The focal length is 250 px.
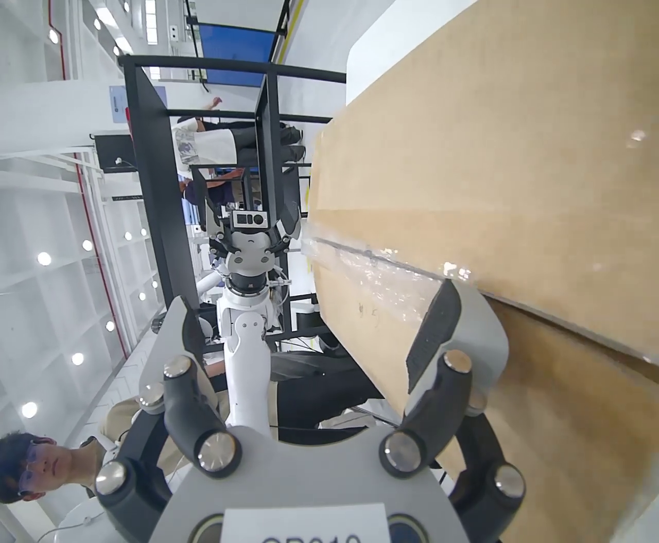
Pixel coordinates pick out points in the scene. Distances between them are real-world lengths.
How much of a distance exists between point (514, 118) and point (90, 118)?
4163 mm

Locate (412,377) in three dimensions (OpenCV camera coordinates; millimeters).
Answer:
(30, 37, 81)

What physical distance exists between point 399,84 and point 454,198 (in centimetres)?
8.2

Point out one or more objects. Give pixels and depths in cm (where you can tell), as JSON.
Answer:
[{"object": "crinkled tape", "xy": [371, 267]}, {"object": "box", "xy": [488, 180], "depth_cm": 9.0}]

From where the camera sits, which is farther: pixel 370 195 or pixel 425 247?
pixel 370 195

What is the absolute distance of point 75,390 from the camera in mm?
3840

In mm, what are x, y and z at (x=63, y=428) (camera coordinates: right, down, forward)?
(-4003, 2528, 3528)

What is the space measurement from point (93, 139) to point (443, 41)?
4196mm

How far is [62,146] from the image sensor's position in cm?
275.5

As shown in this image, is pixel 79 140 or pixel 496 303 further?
pixel 79 140

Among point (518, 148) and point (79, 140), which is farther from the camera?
point (79, 140)

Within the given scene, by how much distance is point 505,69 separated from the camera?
0.086m

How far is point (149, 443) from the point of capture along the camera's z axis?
0.213 feet

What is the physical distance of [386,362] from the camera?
7.54 inches

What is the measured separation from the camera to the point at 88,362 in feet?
13.785

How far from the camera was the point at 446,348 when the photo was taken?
7.6 cm

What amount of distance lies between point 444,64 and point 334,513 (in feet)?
0.543

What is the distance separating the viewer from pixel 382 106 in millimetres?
154
